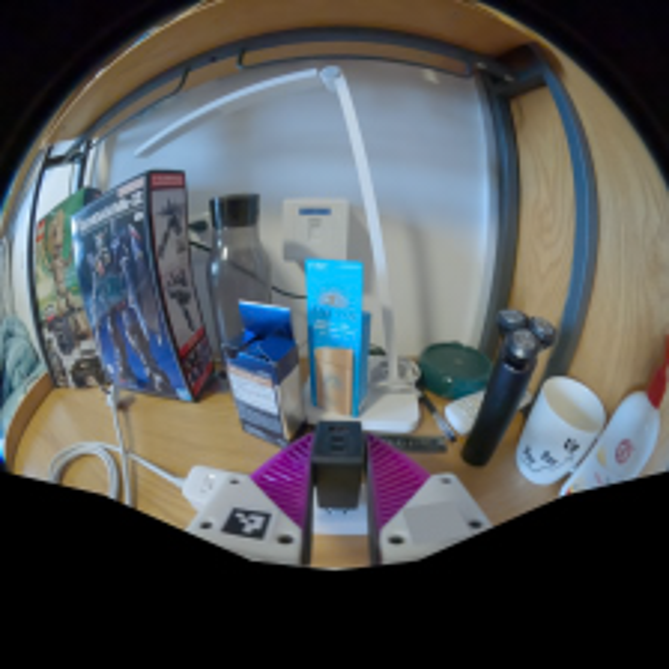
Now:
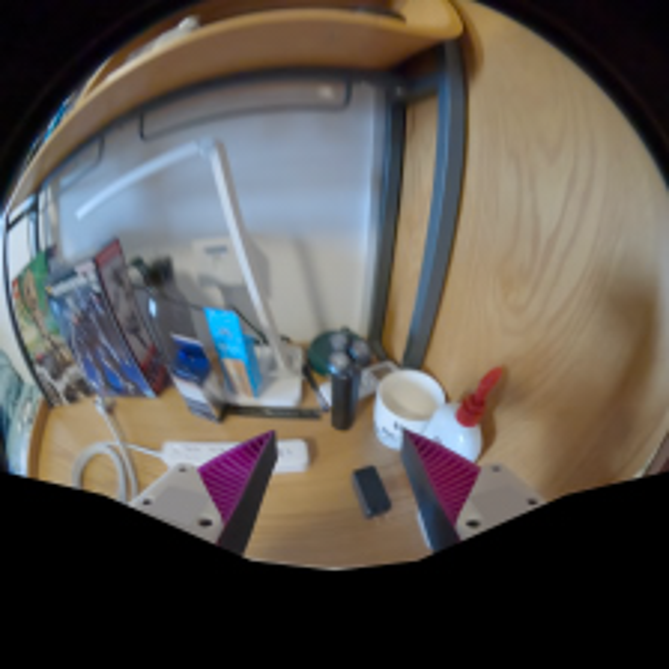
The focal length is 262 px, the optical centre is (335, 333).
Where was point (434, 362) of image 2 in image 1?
[583, 369]
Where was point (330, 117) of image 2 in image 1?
[439, 101]
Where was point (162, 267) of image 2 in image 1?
[248, 199]
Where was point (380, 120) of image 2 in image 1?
[489, 111]
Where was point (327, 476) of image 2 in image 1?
hidden
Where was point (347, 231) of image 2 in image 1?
[466, 221]
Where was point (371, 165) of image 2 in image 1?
[486, 154]
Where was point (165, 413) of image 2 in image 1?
[203, 425]
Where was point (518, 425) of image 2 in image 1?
out of view
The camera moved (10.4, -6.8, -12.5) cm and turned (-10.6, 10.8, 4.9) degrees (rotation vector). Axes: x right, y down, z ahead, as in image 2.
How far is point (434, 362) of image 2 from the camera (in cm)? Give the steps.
Match in image 1: (583, 369)
Lens distortion: too large to triangulate
Depth by eye ≈ 36.7 cm
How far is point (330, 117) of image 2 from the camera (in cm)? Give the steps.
Match in image 1: (439, 101)
Lens distortion: too large to triangulate
Depth by eye ≈ 34.1 cm
